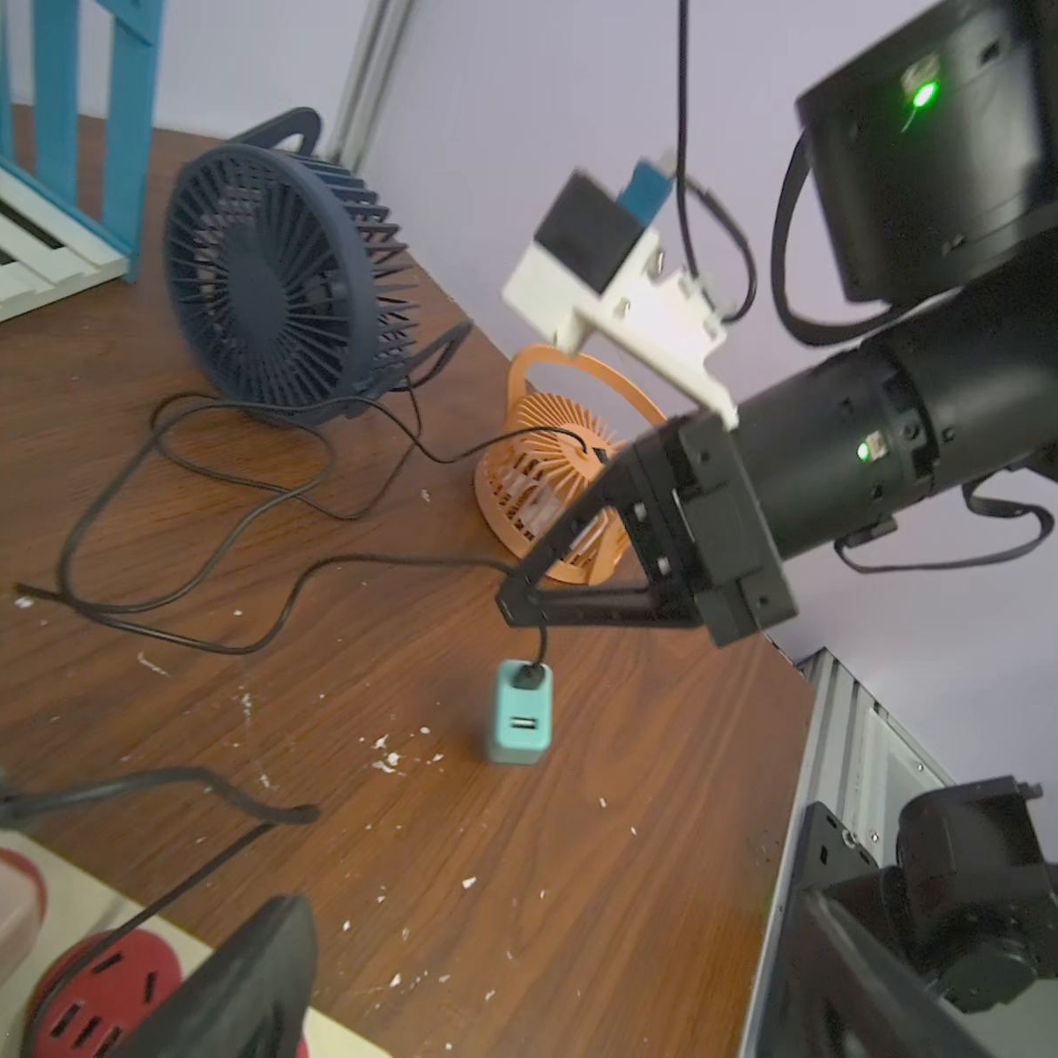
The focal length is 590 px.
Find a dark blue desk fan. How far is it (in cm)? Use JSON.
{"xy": [268, 276], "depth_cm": 31.8}
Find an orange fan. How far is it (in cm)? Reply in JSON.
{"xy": [547, 476], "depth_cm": 40.0}
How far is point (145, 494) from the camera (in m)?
0.30
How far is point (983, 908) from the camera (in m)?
0.29
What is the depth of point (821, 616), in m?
0.62
